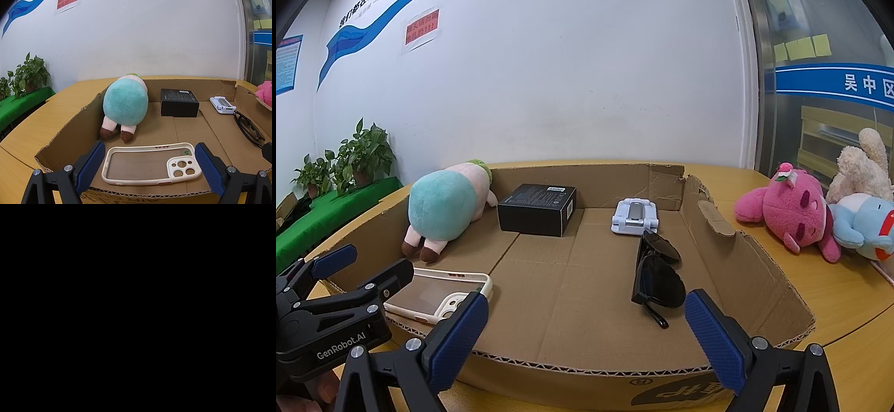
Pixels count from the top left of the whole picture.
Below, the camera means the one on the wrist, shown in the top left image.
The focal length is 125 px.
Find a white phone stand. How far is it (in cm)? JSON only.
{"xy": [222, 105], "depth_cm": 32.0}
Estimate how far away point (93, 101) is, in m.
0.228
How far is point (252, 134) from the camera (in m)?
0.220
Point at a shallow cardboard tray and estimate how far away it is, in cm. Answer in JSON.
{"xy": [68, 129], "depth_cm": 15.1}
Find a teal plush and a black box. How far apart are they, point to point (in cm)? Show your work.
Teal plush: at (125, 102), depth: about 21.9 cm
Black box: at (178, 102), depth: about 30.1 cm
Offset across the image: about 11.4 cm
Depth offset = 30.1 - 21.9 = 8.2 cm
Distance = sqrt(offset across the image^2 + depth offset^2) = sqrt(11.4^2 + 8.2^2) = 14.0 cm
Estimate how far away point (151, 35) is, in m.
0.717
